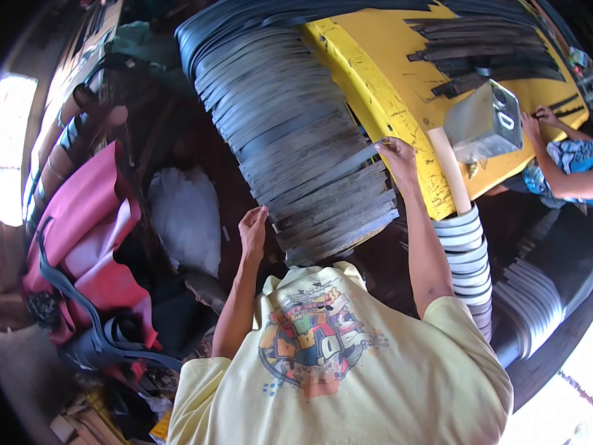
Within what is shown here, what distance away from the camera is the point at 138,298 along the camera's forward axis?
61.2 cm

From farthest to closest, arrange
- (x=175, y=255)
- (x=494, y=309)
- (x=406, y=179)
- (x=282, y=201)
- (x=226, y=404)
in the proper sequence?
(x=175, y=255) → (x=494, y=309) → (x=282, y=201) → (x=406, y=179) → (x=226, y=404)

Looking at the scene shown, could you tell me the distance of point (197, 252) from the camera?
1238 millimetres

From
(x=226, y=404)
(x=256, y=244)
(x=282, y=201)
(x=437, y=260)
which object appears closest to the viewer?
(x=226, y=404)

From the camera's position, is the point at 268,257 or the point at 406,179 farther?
the point at 268,257

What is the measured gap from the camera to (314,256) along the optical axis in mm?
602

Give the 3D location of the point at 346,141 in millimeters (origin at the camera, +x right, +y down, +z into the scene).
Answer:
(123, -207, 544)

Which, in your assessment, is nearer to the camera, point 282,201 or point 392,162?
point 392,162

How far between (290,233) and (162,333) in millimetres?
573

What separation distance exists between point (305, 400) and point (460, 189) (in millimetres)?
607

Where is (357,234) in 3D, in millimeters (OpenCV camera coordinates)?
(158, 32, 583)

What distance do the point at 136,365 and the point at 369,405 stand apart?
0.948 m

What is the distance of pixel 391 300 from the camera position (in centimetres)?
137.0

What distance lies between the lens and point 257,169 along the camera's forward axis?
0.585 m

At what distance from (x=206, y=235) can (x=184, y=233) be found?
138 millimetres

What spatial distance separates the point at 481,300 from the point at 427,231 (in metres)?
0.441

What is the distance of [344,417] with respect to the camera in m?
0.148

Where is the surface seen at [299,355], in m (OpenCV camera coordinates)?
(0.001, 0.177, 0.266)

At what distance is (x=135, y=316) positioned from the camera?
0.626 meters

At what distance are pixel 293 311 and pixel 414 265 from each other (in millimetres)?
250

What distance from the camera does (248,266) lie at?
480 millimetres

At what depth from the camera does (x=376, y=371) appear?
0.190 meters
